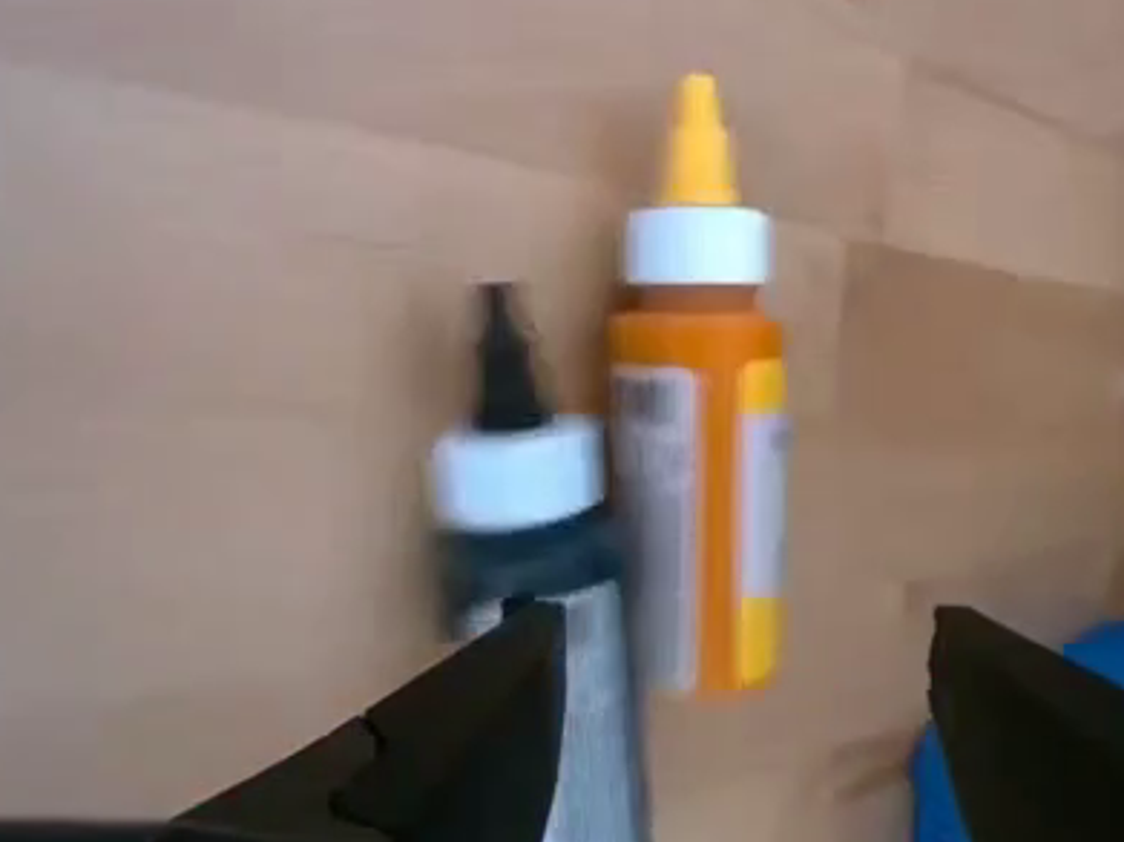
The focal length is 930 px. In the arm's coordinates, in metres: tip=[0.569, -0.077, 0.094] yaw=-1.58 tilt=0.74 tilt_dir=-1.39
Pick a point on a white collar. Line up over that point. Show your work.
White collar: pixel (518, 478)
Going straight down, the gripper lands at: (442, 526)
Offset right in the picture ≈ 0.010 m
Offset up in the picture ≈ 0.008 m
Picture right, in the arm's axes = (cos(yaw), sin(yaw)) = (cos(-1.58), sin(-1.58)) = (-0.009, -1.000)
Picture up, in the arm's axes = (-sin(yaw), cos(yaw)) = (1.000, -0.009)
Move = offset right · picture right + offset up · picture up = 0.010 · (-0.009, -1.000) + 0.008 · (1.000, -0.009) = (0.008, -0.010) m
Target = tip + move = (0.569, -0.077) + (0.008, -0.010) = (0.577, -0.087) m
Length of the move = √(0.008² + (-0.010)²) = 0.013 m
Already lined up (within 0.02 m)? 0.013 < 0.02, so yes
